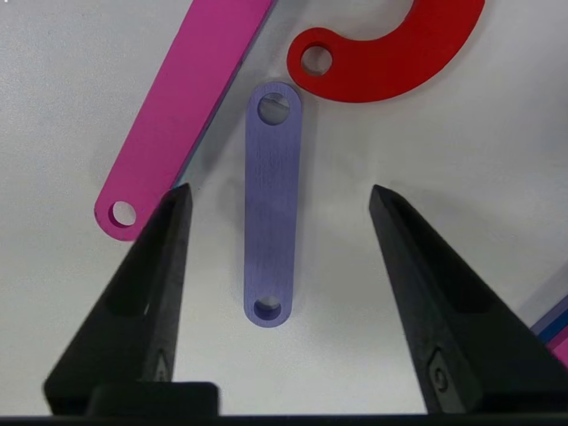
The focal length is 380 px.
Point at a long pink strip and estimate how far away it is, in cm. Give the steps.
Pixel: (184, 107)
Edges: (147, 94), (206, 126)
Size in the image = √((206 - 147)² + (126 - 94)²) = 67 px
True size ≈ 2.1 cm
Depth = focal length · true size / size in the image = 380 · 2.1 / 67 = 11.9 cm
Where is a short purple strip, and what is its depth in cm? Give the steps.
Pixel: (271, 207)
Edges: (264, 327), (275, 81)
Size in the image = √((275 - 264)² + (327 - 81)²) = 246 px
True size ≈ 8.9 cm
Depth = focal length · true size / size in the image = 380 · 8.9 / 246 = 13.7 cm
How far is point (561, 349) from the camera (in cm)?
13.2
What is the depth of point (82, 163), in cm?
13.7
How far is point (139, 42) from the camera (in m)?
0.12
